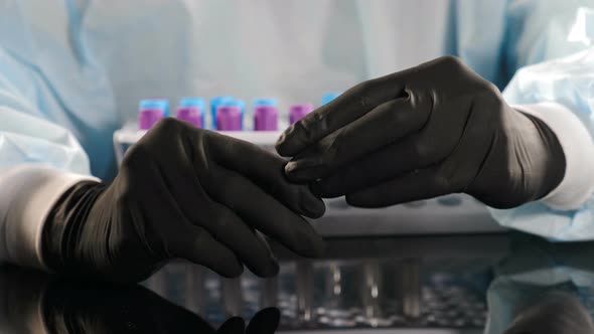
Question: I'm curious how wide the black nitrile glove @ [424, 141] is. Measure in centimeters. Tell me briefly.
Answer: Approximately 8.5 centimeters.

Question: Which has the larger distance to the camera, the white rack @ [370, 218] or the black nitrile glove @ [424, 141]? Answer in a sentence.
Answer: I think the white rack.

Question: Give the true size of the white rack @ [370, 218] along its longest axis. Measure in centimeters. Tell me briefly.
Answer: About 30.5 centimeters, I think.

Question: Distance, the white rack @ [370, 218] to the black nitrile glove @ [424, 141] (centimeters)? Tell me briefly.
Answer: Looks like 18.3 centimeters.

